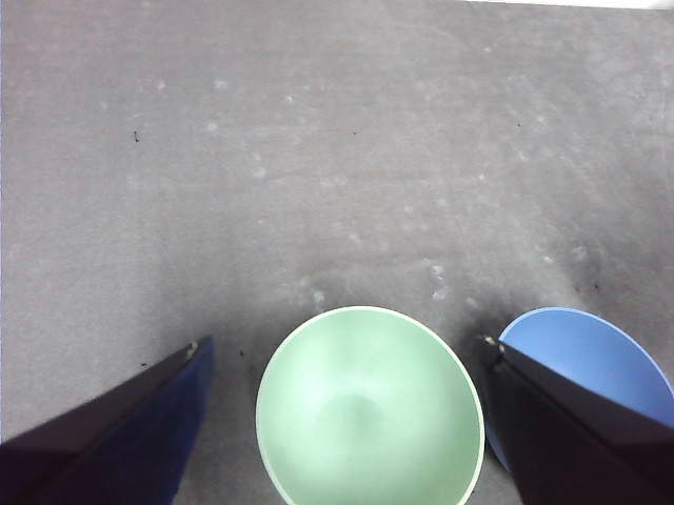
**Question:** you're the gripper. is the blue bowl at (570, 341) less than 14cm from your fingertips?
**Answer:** no

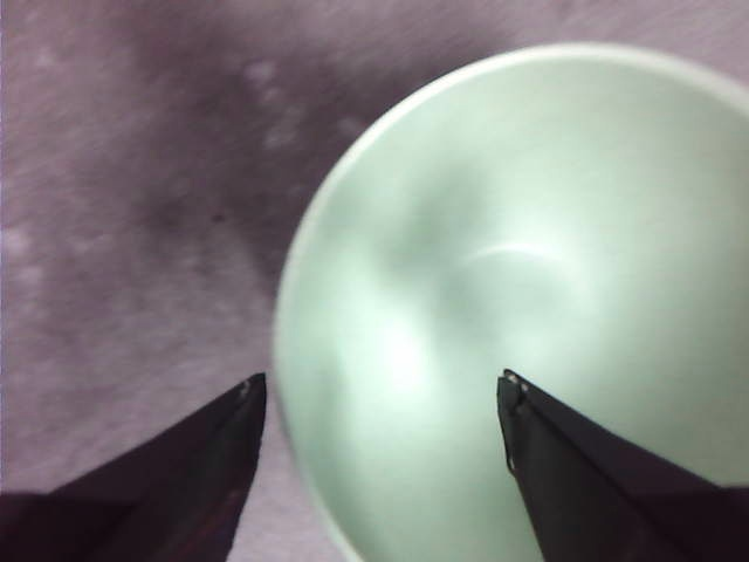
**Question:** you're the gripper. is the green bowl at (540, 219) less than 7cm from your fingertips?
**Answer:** no

